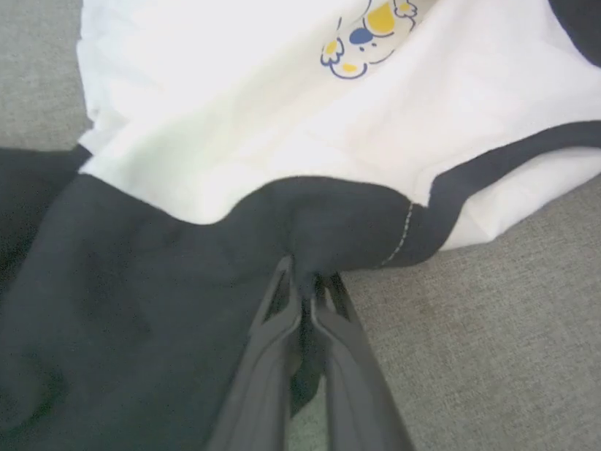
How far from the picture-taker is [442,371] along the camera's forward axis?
0.122 meters

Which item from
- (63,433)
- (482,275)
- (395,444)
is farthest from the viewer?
(482,275)

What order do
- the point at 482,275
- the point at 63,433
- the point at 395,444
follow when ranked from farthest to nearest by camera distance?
the point at 482,275
the point at 63,433
the point at 395,444

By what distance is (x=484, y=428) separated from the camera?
118 millimetres

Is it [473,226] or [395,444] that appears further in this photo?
[473,226]

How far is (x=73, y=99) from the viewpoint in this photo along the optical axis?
165 mm

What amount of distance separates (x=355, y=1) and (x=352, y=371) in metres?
0.156

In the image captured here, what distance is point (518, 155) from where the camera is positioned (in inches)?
5.68

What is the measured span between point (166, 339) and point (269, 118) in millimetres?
91

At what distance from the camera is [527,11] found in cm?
19.7

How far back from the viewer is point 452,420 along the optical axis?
0.387 ft

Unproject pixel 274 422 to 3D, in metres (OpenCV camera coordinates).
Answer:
(-0.004, 0.031, 0.057)

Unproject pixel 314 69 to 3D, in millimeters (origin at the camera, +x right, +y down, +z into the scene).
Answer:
(6, -69, 157)

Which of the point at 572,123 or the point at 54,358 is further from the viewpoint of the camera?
the point at 572,123

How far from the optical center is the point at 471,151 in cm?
15.3

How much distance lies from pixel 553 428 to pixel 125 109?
0.670 ft

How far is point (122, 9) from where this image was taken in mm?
189

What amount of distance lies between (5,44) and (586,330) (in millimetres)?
301

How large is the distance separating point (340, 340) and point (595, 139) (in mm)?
146

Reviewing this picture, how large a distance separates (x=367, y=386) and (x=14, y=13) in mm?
258

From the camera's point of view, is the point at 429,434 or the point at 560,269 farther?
the point at 560,269

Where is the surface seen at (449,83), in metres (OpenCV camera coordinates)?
(0.073, -0.070, 0.172)

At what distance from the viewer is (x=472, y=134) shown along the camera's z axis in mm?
160
